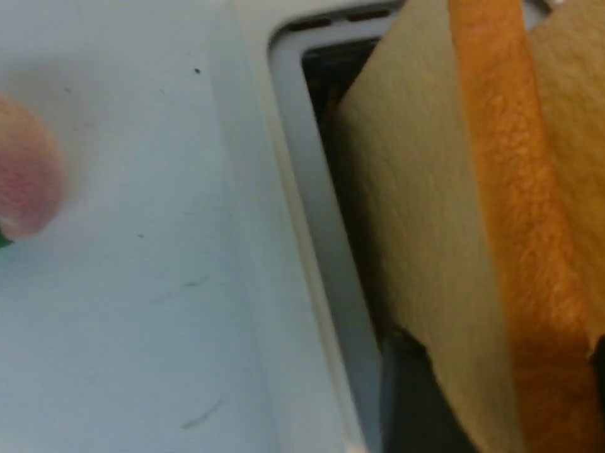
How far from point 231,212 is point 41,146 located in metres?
0.106

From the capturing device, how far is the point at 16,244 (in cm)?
31.2

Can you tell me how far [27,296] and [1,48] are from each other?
0.494ft

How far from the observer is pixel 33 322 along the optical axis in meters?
0.304

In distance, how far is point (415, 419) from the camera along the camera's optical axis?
8.8cm

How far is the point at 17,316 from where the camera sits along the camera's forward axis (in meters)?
0.303

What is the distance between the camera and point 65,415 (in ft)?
0.968

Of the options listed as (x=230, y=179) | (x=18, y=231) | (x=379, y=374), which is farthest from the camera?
(x=230, y=179)

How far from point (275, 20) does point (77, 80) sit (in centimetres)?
20.8

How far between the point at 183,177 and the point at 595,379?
0.262 metres

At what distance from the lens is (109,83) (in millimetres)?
340

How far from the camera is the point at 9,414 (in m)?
0.292

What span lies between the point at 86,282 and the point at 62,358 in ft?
0.138

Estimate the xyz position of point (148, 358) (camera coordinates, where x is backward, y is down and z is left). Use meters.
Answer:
(-0.306, 0.072, 0.084)

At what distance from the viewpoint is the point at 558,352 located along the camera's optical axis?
0.109m

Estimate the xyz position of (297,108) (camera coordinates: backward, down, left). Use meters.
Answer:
(-0.170, -0.035, 0.001)

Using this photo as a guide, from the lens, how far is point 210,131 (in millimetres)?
341

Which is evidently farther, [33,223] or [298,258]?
[33,223]

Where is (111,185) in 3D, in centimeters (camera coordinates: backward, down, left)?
(-32.6, -2.3, 11.0)

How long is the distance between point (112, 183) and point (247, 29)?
18.0 centimetres

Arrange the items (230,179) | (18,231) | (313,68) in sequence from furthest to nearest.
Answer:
(230,179) > (18,231) > (313,68)

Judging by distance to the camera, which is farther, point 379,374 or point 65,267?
point 65,267

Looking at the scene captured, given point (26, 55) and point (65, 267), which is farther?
point (26, 55)
